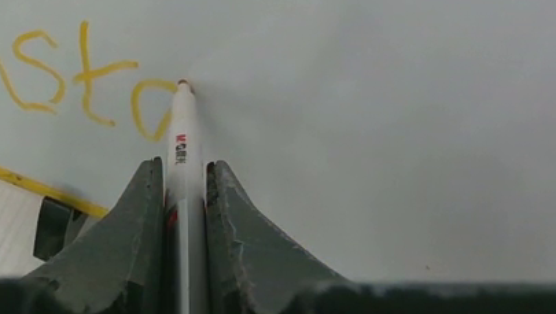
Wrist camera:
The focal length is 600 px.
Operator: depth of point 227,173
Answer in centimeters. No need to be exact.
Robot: 13 centimeters
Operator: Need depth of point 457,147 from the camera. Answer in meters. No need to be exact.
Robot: 0.21 meters
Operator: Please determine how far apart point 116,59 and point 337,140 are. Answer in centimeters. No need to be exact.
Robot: 9 centimeters
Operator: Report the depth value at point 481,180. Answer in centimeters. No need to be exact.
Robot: 22 centimeters
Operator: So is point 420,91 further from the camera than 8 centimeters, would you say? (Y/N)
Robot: Y
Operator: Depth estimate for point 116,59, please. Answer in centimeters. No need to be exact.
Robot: 21 centimeters
